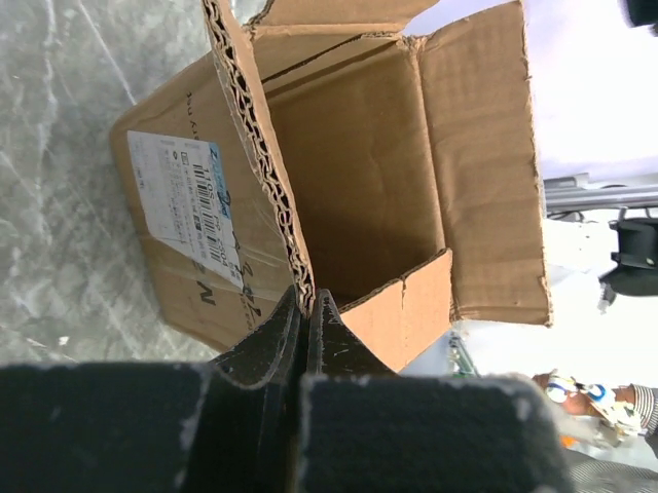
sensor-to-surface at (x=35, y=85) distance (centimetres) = 26.5
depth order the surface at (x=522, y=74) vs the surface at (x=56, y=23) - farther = surface at (x=56, y=23)
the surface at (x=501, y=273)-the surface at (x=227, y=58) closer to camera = surface at (x=227, y=58)
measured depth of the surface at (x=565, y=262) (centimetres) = 54.2
